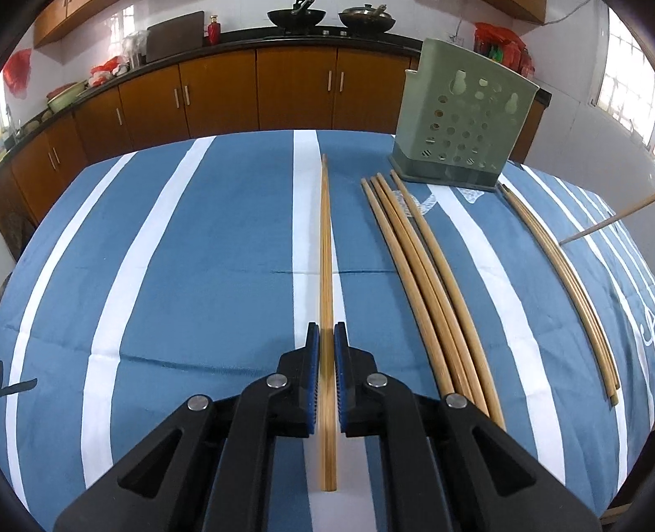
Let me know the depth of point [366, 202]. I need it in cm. Around 20.8cm
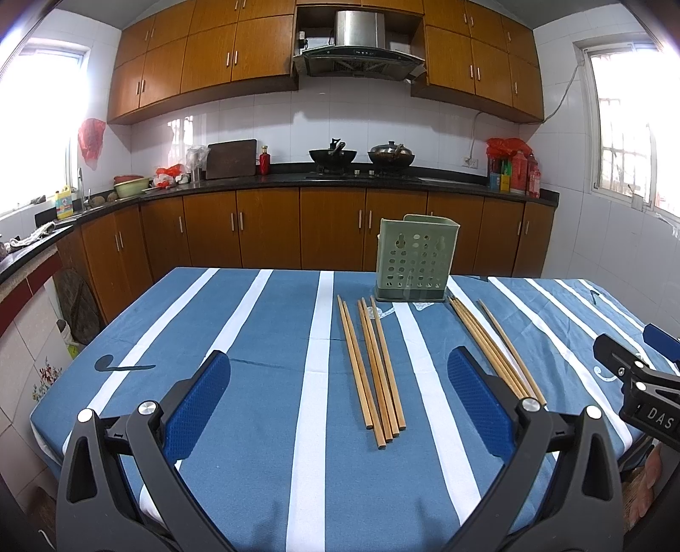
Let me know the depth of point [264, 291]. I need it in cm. Around 48.0cm
